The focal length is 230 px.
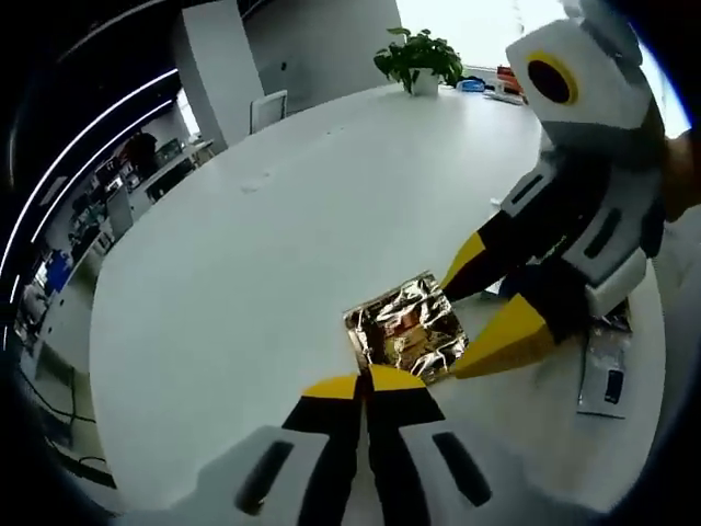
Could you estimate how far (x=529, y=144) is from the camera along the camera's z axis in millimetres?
295

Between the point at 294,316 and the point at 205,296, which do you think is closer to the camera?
the point at 294,316

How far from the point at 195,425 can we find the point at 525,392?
21.6cm

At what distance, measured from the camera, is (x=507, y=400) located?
8.9 centimetres

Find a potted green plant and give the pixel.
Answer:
(420,57)

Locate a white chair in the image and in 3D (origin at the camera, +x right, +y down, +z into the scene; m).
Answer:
(268, 110), at (-0.440, -0.772, 0.930)

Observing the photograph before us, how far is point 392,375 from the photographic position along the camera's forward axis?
8.9 centimetres

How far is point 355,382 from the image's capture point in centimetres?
8.8

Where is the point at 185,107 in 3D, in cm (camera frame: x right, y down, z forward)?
(-358.5, -325.4, 303.2)

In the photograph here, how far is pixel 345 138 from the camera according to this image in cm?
41.2

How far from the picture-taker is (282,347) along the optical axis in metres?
0.142

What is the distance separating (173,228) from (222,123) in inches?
93.63

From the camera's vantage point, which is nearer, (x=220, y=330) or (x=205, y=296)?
(x=220, y=330)

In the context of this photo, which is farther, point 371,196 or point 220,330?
point 371,196

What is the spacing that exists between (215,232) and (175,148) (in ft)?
11.928

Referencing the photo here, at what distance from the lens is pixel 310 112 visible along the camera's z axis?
0.831 metres

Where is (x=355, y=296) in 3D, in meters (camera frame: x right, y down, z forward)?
(0.000, 0.024, 0.160)

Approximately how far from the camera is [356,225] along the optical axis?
21.3cm

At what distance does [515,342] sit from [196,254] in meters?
0.320

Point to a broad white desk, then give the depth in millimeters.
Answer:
[274, 241], 223 millimeters
